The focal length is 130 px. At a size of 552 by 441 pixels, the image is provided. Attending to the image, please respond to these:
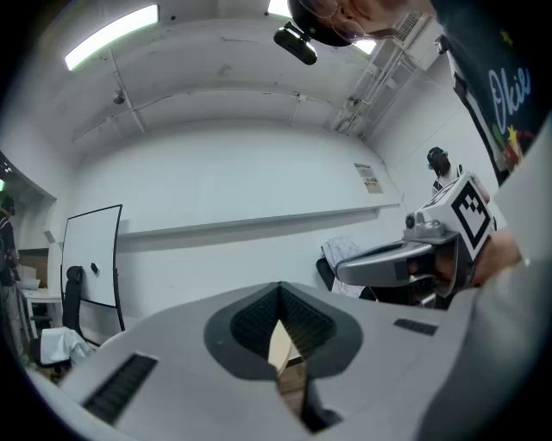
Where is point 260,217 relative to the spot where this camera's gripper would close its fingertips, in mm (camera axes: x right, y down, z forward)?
(-143, -80, 995)

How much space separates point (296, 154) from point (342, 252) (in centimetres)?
122.7

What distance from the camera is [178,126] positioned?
51.11 inches

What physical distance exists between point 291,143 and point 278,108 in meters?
0.649

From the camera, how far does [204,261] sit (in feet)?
3.356

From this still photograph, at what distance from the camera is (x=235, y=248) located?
1.119 meters

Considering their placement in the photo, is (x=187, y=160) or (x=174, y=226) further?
(x=187, y=160)

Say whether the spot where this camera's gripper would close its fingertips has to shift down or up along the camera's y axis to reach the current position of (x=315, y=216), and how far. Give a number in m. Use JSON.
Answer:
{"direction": "up", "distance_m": 0.097}

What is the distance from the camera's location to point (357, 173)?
163.9 centimetres

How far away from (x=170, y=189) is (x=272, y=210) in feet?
3.239

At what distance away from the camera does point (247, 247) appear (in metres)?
1.143

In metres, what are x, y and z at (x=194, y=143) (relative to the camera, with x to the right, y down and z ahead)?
(-0.950, -0.906, 1.242)

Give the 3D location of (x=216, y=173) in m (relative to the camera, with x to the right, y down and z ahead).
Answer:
(-0.574, -0.461, 1.165)

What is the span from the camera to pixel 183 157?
1.150 meters

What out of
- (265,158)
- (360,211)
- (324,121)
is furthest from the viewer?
(324,121)

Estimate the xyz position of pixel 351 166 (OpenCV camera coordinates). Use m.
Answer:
(1.107, -0.792, 1.665)

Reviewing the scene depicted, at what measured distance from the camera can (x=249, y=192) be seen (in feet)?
3.832

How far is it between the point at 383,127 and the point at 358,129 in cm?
47.5

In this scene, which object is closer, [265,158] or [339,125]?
[265,158]

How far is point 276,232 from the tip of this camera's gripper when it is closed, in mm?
1137

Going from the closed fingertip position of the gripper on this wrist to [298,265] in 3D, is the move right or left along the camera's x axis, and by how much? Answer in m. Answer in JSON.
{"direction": "right", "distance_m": 0.209}

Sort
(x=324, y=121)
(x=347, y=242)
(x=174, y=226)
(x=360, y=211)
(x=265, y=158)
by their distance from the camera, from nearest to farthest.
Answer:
1. (x=174, y=226)
2. (x=347, y=242)
3. (x=265, y=158)
4. (x=360, y=211)
5. (x=324, y=121)

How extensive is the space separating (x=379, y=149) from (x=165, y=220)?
11.119 feet

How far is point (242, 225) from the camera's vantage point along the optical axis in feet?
3.924

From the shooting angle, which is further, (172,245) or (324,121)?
(324,121)

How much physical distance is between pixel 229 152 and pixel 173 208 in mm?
810

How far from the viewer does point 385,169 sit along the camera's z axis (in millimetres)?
1926
